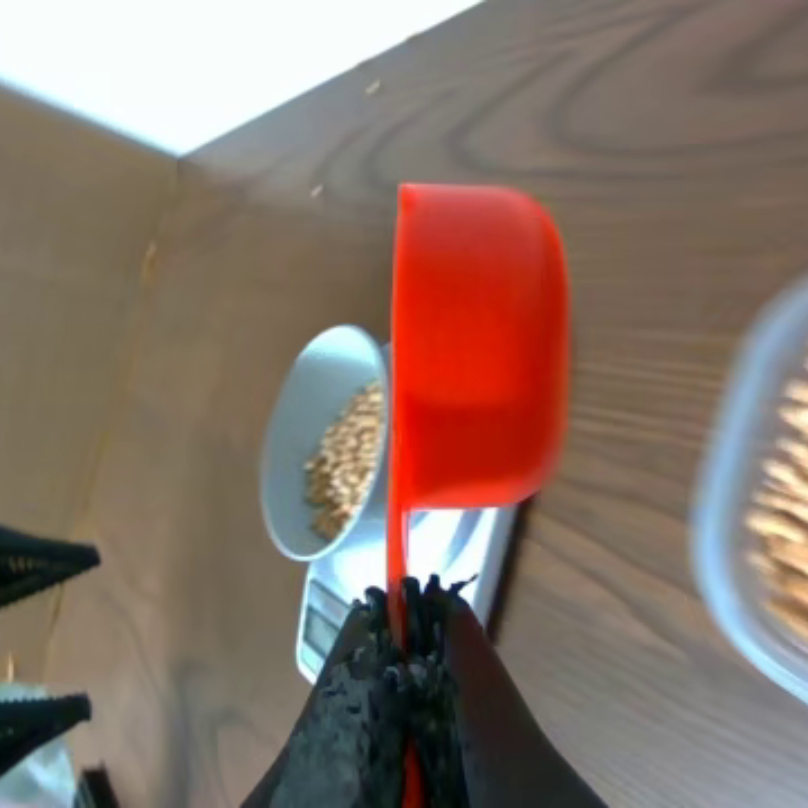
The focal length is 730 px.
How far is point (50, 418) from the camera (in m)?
1.027
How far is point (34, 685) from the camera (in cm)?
107.7
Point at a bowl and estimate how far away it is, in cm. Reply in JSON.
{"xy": [340, 362], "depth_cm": 39.9}
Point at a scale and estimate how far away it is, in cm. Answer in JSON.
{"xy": [458, 539], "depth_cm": 34.9}
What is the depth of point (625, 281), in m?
0.339
